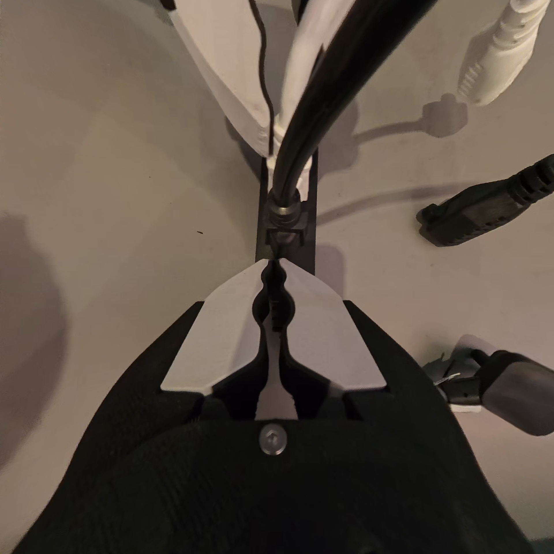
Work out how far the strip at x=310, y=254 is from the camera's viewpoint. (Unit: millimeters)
164 millimeters.
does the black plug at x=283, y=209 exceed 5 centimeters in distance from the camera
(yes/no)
Yes.
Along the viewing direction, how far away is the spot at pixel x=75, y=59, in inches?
8.0 inches.
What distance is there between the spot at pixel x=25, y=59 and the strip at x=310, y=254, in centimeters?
30.3 centimeters.
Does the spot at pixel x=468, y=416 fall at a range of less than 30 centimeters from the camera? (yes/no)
Yes.
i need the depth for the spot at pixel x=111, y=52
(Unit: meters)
0.203 meters.
